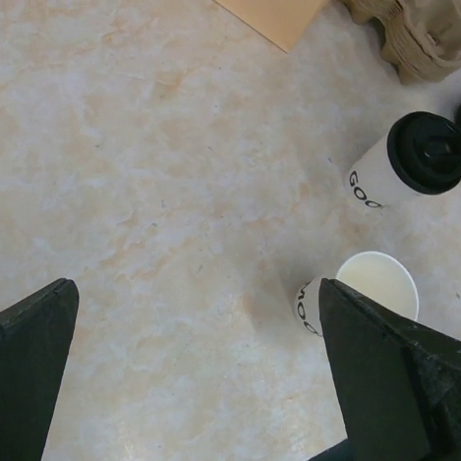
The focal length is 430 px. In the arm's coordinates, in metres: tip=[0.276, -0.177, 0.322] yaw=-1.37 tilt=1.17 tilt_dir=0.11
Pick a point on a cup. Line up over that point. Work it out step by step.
Cup: at (371, 272)
Where the gripper would land: (133, 338)
Offset right in the image: about 0.225 m
Offset up in the image: about 0.063 m
Image right, in the arm's axes = (cos(yaw), sin(yaw)) = (cos(-1.37), sin(-1.37)) = (0.199, -0.980)
Image up, in the arm's axes = (-sin(yaw), cos(yaw)) = (0.980, 0.199)
Move = offset right * image right + offset up * image up = 0.225 * (0.199, -0.980) + 0.063 * (0.980, 0.199) = (0.107, -0.208) m
Goal = tip + move = (0.276, -0.177) + (0.107, -0.208) = (0.383, -0.385) m
Length of the move = sqrt(0.107^2 + (-0.208)^2) = 0.234 m
Lined up before the move (within 0.02 m)? 0.234 >= 0.02, so no
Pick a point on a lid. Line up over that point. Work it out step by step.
Lid: at (428, 146)
Where the gripper would land: (133, 338)
Offset right in the image: about 0.274 m
Offset up in the image: about 0.185 m
Image right, in the arm's axes = (cos(yaw), sin(yaw)) = (cos(-1.37), sin(-1.37)) = (0.199, -0.980)
Image up, in the arm's axes = (-sin(yaw), cos(yaw)) = (0.980, 0.199)
Move = offset right * image right + offset up * image up = 0.274 * (0.199, -0.980) + 0.185 * (0.980, 0.199) = (0.236, -0.232) m
Goal = tip + move = (0.276, -0.177) + (0.236, -0.232) = (0.512, -0.409) m
Length of the move = sqrt(0.236^2 + (-0.232)^2) = 0.331 m
Lined up before the move (within 0.02 m)? 0.331 >= 0.02, so no
